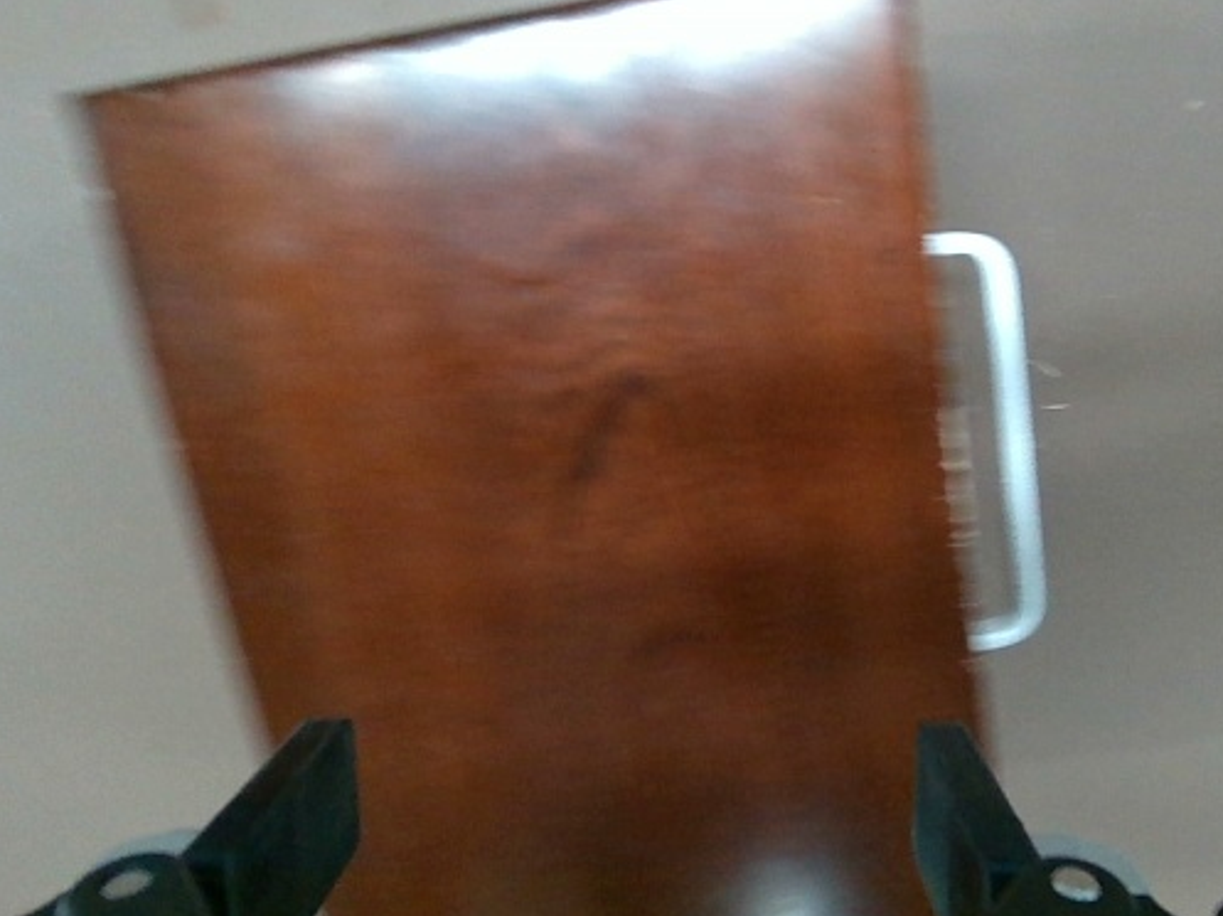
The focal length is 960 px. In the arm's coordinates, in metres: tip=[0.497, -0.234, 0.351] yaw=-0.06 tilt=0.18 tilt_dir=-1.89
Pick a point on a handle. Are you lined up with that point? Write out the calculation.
Handle: at (1017, 412)
Where the gripper would land: (683, 471)
Offset right in the picture ≈ 0.168 m
Offset up in the picture ≈ -0.038 m, ignoring height (the point only appears above the landing spot because of the viewpoint)
Picture right, in the arm's axes = (cos(yaw), sin(yaw)) = (cos(-0.06), sin(-0.06)) = (0.998, -0.060)
Picture up, in the arm's axes = (-sin(yaw), cos(yaw)) = (0.060, 0.998)
Move = offset right * picture right + offset up * picture up = 0.168 * (0.998, -0.060) + (-0.038) * (0.060, 0.998) = (0.165, -0.048) m
Target = tip + move = (0.497, -0.234) + (0.165, -0.048) = (0.662, -0.282) m
Length of the move = sqrt(0.165^2 + (-0.048)^2) = 0.172 m
Lined up (within 0.02 m)? 0.172 >= 0.02, so no
